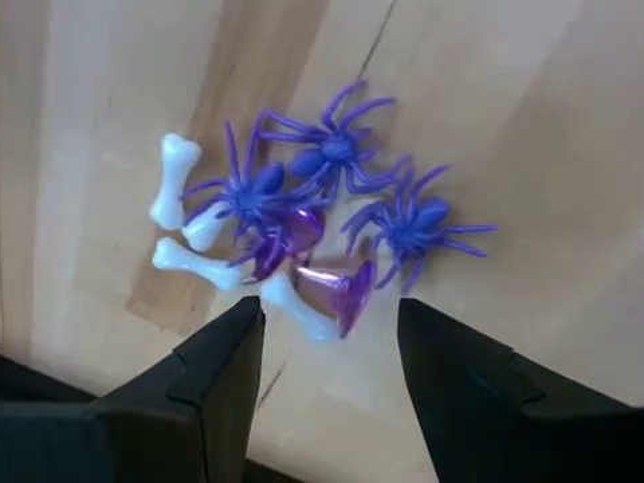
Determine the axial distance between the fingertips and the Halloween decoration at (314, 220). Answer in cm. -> 0.6 centimeters
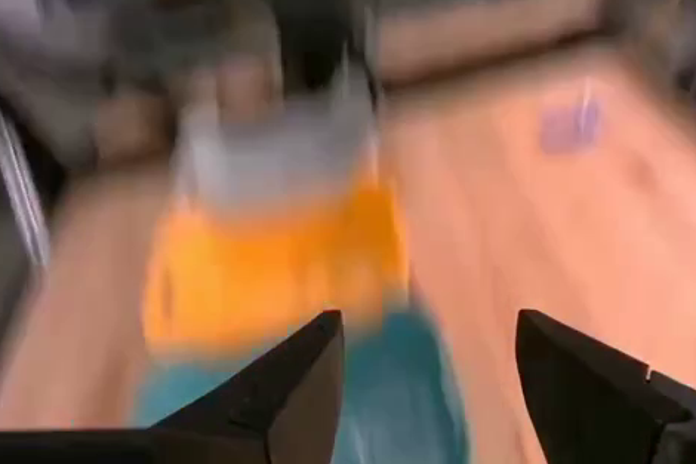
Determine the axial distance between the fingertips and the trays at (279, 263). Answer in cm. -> 32.4 centimeters
